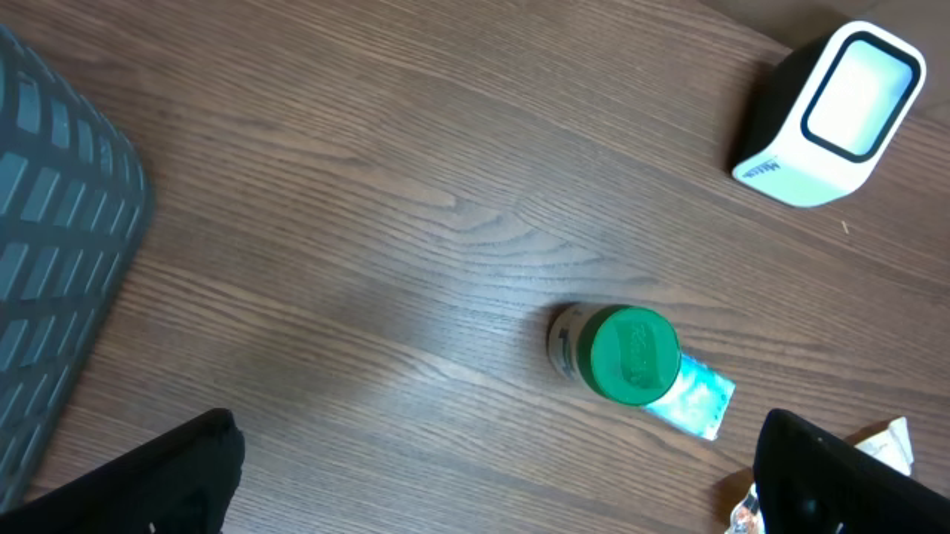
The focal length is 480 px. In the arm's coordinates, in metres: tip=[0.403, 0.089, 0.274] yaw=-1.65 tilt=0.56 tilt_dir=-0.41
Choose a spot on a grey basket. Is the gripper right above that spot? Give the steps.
Grey basket: at (74, 184)
Where the gripper would land: (399, 337)
Offset right in the picture ≈ -0.159 m
Offset up in the picture ≈ 0.080 m
Picture right, in the arm's axes = (cos(yaw), sin(yaw)) = (cos(-1.65), sin(-1.65)) = (-0.079, -0.997)
Picture up, in the arm's axes = (-sin(yaw), cos(yaw)) = (0.997, -0.079)
Move = offset right × picture right + offset up × picture up = -0.159 × (-0.079, -0.997) + 0.080 × (0.997, -0.079) = (0.092, 0.152) m
Goal = tip + move = (0.403, 0.089) + (0.092, 0.152) = (0.495, 0.241) m
Distance to move = √(0.092² + 0.152²) = 0.178 m
Lined up (within 0.02 m)? 0.178 ≥ 0.02, so no
